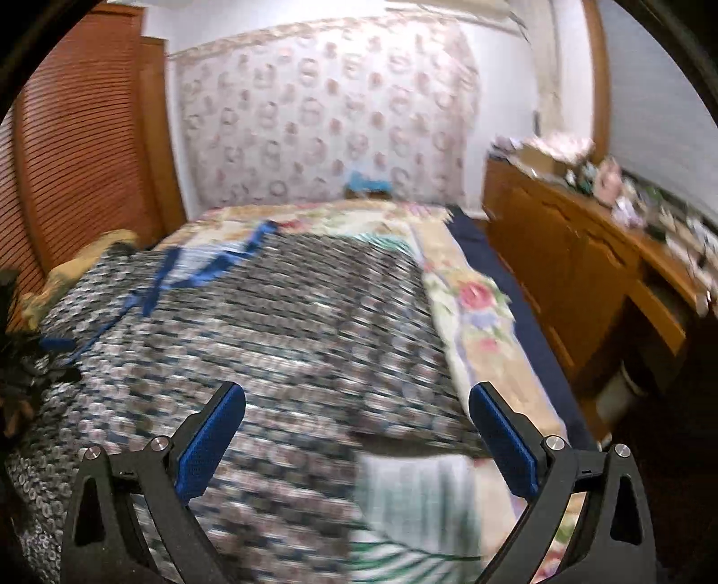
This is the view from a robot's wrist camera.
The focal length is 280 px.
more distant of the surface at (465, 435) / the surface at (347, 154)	The surface at (347, 154).
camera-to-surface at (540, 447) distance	2.5 in.
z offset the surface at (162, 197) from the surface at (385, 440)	38.8 in.
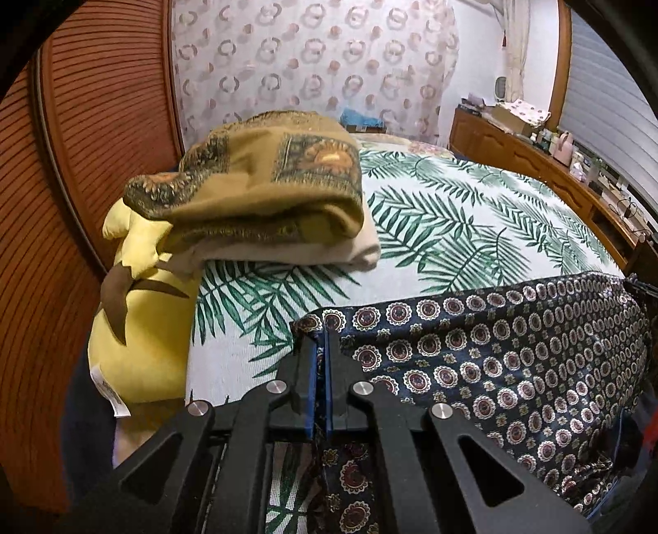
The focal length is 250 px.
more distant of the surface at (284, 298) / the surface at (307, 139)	The surface at (307, 139).
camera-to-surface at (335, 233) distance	6.6 in.
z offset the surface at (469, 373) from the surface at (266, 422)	2.5 in.
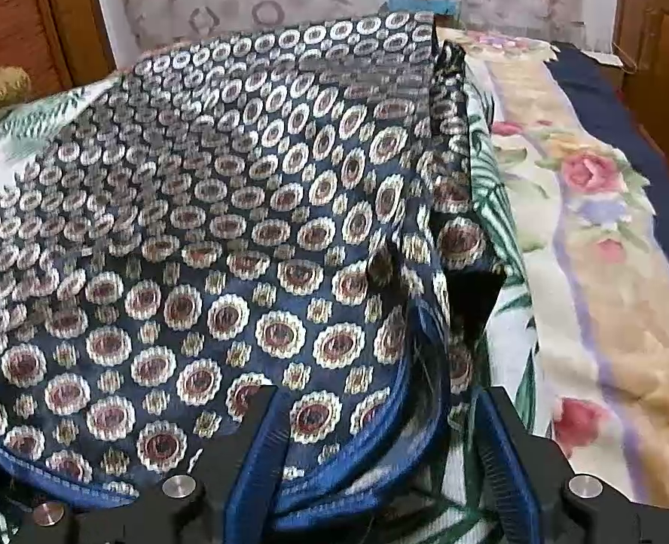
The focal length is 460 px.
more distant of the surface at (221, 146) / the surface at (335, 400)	The surface at (221, 146).
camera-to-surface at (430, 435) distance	4.7 in.
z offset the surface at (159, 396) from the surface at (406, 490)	1.3 in.
